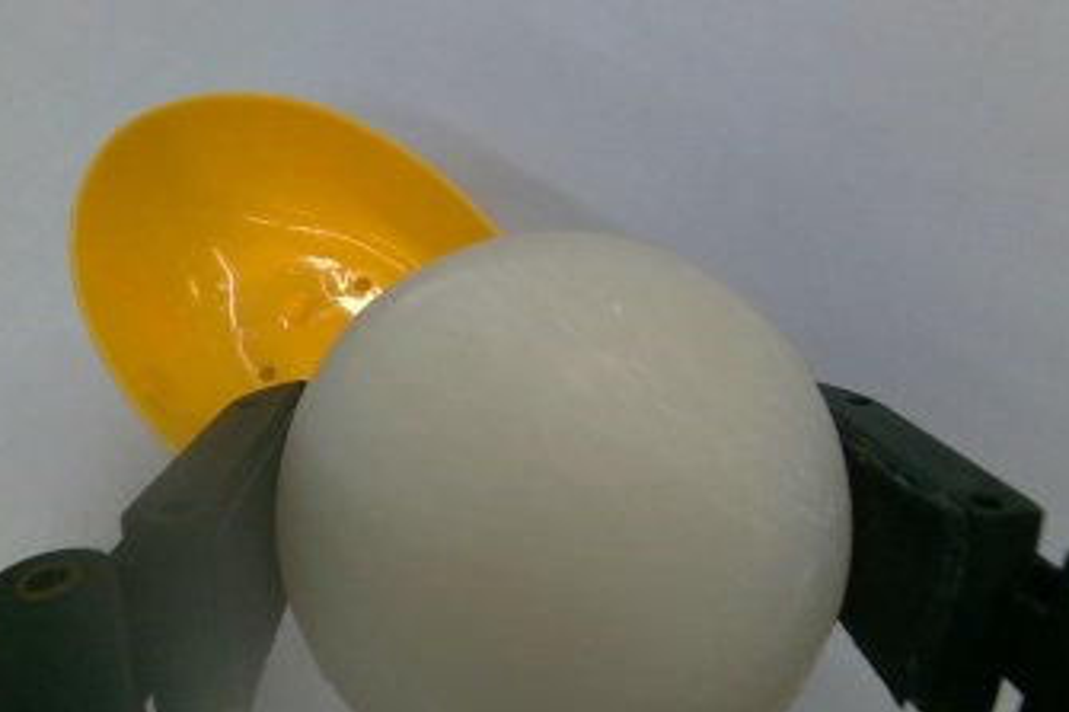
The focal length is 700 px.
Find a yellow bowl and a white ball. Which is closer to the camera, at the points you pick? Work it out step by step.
Yellow bowl: pixel (256, 215), depth ≈ 16.9 cm
White ball: pixel (671, 566), depth ≈ 7.1 cm
Comparison: 7.1 < 16.9
Answer: white ball
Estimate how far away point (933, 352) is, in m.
0.18
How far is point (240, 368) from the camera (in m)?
0.17
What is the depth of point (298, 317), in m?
0.17
